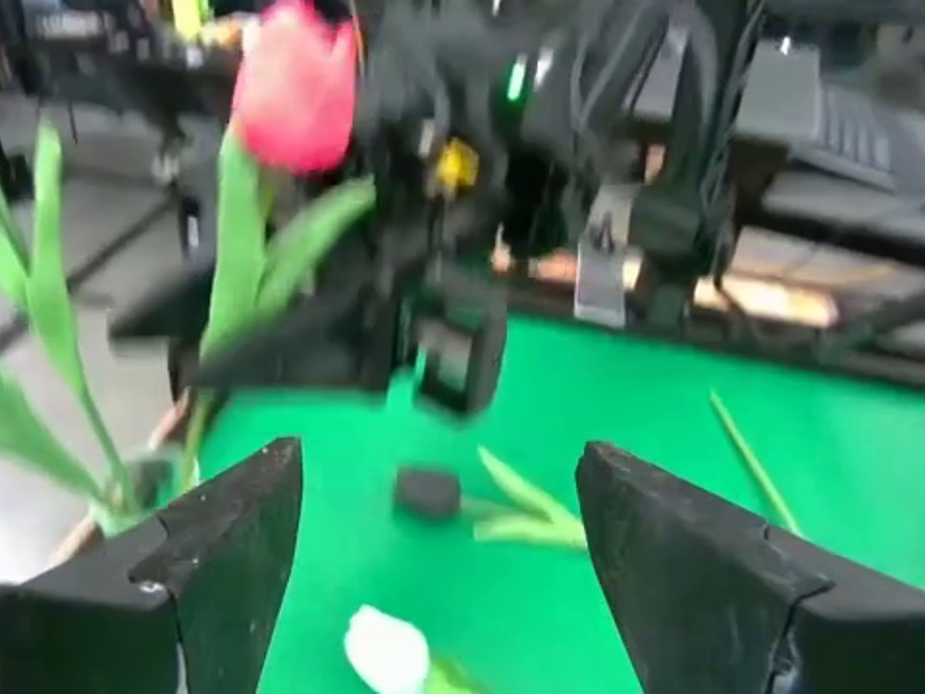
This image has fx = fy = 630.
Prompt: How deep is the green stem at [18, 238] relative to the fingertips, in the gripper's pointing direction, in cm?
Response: Close to 14.6 centimetres.

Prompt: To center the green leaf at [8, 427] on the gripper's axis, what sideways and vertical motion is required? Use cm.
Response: Go 11.9 centimetres left and 2.5 centimetres down.

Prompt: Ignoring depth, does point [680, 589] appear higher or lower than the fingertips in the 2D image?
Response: In the 2D image, point [680, 589] appears lower than the fingertips.

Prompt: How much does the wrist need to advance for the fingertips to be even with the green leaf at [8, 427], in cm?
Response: 6.3 centimetres in the pointing direction.

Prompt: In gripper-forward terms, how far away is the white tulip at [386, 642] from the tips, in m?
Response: I'd say 0.175 metres.

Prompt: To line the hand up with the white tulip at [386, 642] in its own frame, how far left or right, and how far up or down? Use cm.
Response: You'd move 1.2 centimetres left and 21.5 centimetres down.

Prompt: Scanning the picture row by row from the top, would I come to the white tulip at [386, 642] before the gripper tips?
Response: No.

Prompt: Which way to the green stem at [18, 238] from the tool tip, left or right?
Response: That's left.

